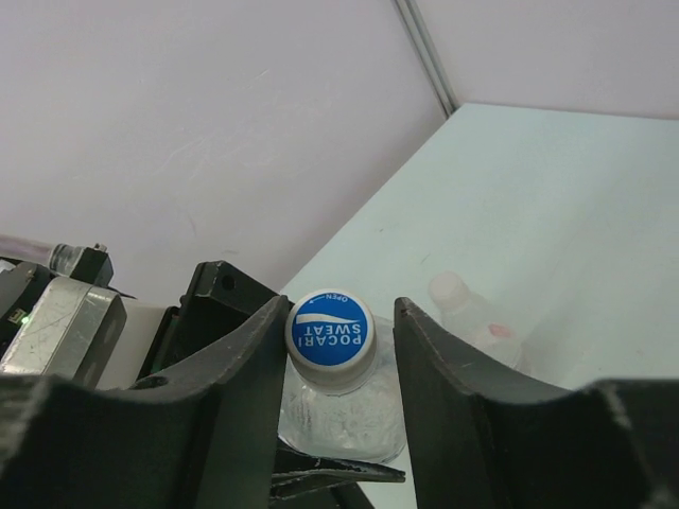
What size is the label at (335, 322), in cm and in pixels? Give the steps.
Physical size ≈ 2.3 cm
Endpoints: (303, 356), (356, 302)
Apparent size = sqrt((356 - 303)^2 + (356 - 302)^2) = 76 px
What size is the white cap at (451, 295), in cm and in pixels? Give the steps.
Physical size ≈ 3.3 cm
Endpoints: (437, 276), (460, 306)
Apparent size = sqrt((460 - 437)^2 + (306 - 276)^2) = 38 px
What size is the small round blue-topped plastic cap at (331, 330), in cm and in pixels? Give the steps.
Physical size ≈ 3.2 cm
Endpoints: (331, 290), (331, 390)
Apparent size = 390 - 290 = 100 px
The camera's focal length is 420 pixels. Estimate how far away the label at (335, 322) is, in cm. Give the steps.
Distance = focal length * physical size / apparent size = 420 * 2.3 / 76 = 12.7 cm
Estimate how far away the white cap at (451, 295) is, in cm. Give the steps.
Distance = focal length * physical size / apparent size = 420 * 3.3 / 38 = 36.5 cm
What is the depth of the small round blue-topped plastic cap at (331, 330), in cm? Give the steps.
Distance = focal length * physical size / apparent size = 420 * 3.2 / 100 = 13.4 cm
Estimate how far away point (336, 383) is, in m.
0.128
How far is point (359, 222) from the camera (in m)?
0.882
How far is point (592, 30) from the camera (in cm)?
62.2
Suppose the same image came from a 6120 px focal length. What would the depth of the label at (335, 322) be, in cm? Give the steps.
Distance = focal length * physical size / apparent size = 6120 * 2.3 / 76 = 185.2 cm
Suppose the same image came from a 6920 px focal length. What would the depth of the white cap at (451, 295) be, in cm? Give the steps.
Distance = focal length * physical size / apparent size = 6920 * 3.3 / 38 = 600.9 cm
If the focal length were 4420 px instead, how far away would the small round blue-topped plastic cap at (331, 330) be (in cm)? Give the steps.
Distance = focal length * physical size / apparent size = 4420 * 3.2 / 100 = 141.4 cm
